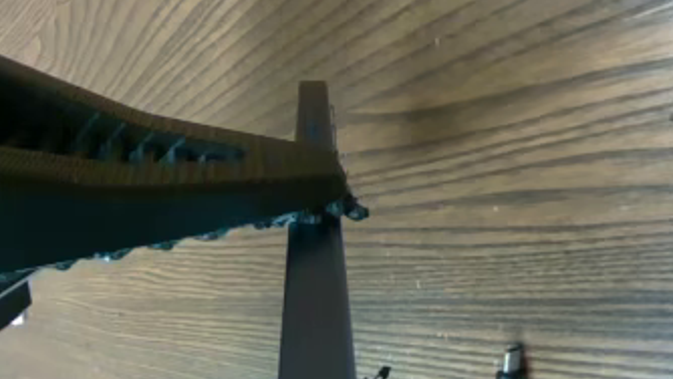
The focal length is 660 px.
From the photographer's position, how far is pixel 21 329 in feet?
2.14

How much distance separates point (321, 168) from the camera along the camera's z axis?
9.8 cm

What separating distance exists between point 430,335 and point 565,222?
0.07 m

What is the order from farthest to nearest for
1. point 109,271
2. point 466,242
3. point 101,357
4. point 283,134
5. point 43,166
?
point 101,357 → point 109,271 → point 283,134 → point 466,242 → point 43,166

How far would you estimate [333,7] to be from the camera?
238 millimetres

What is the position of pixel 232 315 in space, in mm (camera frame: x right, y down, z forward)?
(-54, 66, 343)

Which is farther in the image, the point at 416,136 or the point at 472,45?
the point at 416,136

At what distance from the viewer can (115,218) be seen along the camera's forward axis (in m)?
0.08

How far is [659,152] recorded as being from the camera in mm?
167

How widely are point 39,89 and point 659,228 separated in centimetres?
15.1

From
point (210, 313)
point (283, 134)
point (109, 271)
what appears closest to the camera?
point (283, 134)

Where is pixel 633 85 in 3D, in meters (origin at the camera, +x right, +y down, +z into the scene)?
(0.077, -0.027, 0.168)

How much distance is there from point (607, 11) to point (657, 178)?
4.5 centimetres

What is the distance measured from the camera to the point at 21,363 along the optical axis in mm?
686

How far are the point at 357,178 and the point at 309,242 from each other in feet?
0.47

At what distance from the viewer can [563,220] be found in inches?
7.52

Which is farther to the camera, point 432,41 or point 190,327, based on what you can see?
point 190,327

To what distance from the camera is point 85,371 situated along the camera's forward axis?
1.761 ft

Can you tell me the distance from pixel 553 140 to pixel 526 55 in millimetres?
25

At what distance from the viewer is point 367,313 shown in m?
0.26

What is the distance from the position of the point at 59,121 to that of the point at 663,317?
0.519 feet

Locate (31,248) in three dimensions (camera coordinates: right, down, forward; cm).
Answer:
(-3.5, 0.7, 7.4)

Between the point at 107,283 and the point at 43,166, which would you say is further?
the point at 107,283
